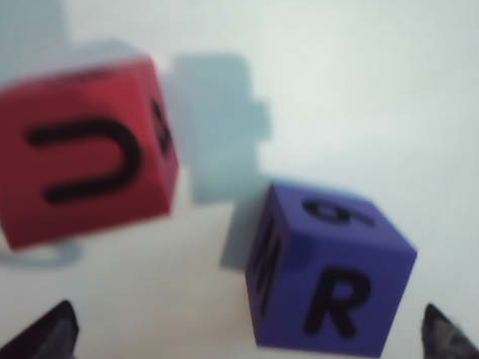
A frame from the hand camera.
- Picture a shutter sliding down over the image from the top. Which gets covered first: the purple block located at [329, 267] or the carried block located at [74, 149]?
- The carried block
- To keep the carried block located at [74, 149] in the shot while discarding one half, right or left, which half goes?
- Right
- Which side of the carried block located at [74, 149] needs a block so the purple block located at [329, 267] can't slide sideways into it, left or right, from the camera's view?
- Right
